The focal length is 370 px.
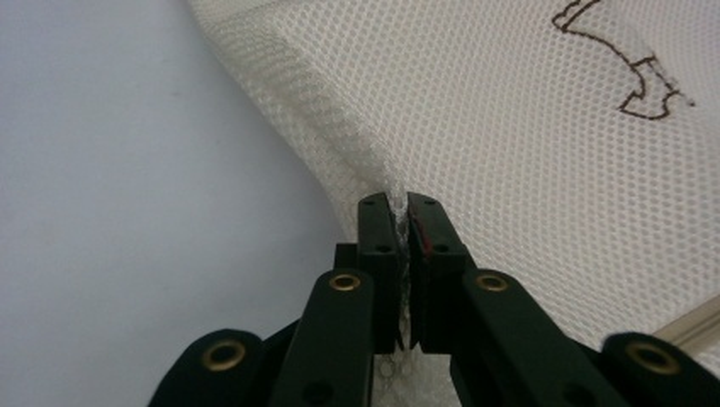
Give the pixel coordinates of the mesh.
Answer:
(476, 109)

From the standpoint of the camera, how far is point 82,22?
205mm

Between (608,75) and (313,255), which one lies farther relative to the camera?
(608,75)

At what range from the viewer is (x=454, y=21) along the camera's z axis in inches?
7.86

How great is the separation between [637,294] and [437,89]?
0.133 metres

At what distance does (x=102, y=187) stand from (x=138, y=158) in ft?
0.062

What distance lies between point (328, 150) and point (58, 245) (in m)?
0.114

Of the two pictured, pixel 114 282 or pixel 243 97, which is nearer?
pixel 114 282

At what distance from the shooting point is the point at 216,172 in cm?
16.4

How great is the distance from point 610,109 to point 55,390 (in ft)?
0.892

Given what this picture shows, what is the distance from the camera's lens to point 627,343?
0.060 m

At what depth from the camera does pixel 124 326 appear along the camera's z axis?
132 mm

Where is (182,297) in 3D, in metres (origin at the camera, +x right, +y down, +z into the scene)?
(-0.067, 0.035, 0.138)

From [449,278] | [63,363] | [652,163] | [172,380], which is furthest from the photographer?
[652,163]

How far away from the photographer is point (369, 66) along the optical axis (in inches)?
7.12

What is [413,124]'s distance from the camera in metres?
0.179

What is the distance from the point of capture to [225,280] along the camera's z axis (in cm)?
14.2

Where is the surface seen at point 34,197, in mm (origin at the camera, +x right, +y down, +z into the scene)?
(-137, -3, 154)
